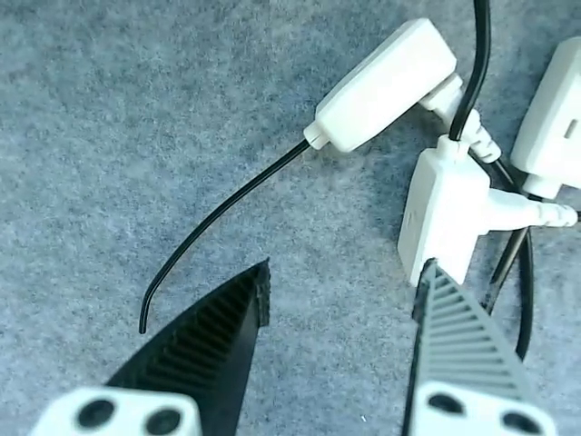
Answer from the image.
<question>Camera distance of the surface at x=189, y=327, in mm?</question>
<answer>Approximately 100 mm</answer>
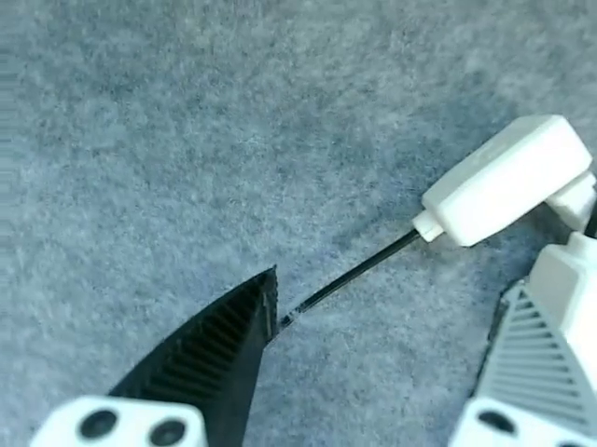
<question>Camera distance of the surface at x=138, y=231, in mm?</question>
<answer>Approximately 199 mm</answer>
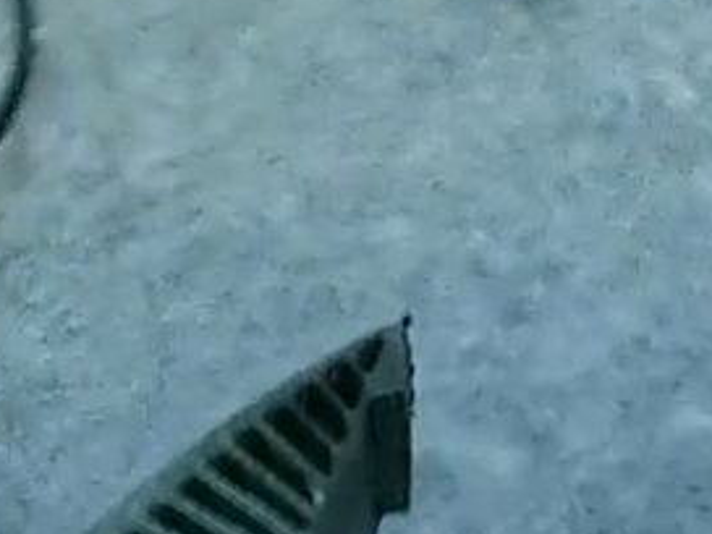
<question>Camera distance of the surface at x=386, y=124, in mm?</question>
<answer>Approximately 221 mm</answer>
